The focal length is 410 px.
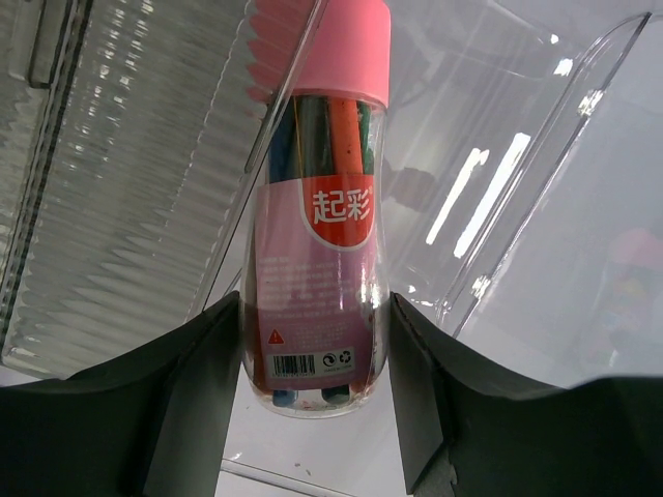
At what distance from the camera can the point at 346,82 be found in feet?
0.36

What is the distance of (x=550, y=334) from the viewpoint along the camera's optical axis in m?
0.37

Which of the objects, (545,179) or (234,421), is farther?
(234,421)

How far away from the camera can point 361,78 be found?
112 millimetres

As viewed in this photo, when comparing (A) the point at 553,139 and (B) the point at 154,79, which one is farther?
(A) the point at 553,139

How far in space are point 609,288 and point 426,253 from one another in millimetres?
174

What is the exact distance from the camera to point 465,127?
0.30m

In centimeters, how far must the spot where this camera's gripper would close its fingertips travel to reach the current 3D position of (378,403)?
28.5

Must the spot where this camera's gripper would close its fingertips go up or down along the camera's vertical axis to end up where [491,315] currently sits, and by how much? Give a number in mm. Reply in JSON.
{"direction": "down", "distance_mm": 38}

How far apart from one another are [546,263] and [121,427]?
14.27 inches

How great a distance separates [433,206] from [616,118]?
15.5cm

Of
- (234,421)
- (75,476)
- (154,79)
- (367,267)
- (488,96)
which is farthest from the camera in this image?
(234,421)

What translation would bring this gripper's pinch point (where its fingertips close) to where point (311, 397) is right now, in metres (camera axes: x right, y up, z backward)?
(0.000, -0.024, 0.034)

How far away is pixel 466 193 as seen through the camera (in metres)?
0.32

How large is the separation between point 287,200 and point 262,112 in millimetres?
24

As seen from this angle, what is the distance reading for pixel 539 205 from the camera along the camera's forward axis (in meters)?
0.33

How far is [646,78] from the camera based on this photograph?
0.30 meters

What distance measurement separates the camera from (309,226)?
11.3cm

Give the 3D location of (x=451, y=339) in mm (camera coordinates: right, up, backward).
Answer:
(29, -20, -98)

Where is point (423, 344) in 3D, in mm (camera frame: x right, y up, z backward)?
(21, -21, -95)

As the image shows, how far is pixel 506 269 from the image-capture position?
13.74 inches

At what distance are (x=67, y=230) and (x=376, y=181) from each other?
8.8cm

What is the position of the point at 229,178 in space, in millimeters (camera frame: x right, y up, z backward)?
(-27, 20, -107)

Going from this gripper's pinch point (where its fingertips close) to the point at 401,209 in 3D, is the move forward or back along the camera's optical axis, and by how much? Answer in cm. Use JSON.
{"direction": "forward", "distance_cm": 17.3}

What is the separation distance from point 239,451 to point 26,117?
39.6 cm

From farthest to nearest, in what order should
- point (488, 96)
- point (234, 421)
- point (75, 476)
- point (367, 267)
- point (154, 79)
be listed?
point (234, 421)
point (488, 96)
point (367, 267)
point (154, 79)
point (75, 476)

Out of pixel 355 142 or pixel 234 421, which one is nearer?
pixel 355 142
